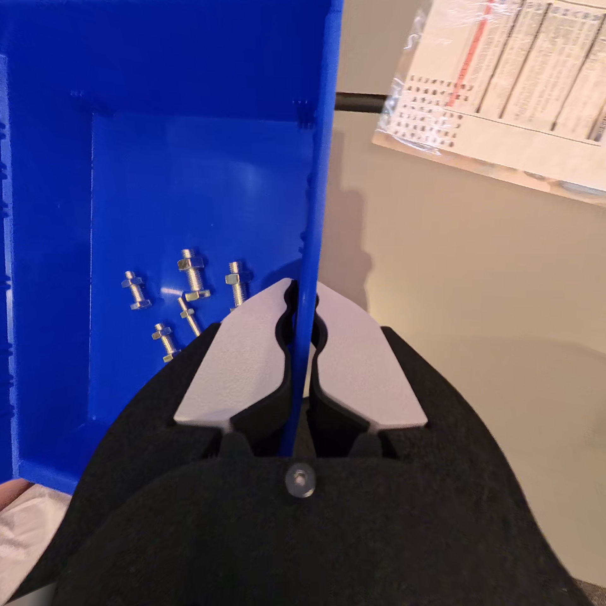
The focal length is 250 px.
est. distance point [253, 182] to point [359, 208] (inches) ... 7.8
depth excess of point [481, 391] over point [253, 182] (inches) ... 6.2
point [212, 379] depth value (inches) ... 2.9
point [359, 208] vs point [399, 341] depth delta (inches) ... 10.0
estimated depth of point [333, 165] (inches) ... 13.4
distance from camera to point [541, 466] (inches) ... 13.4
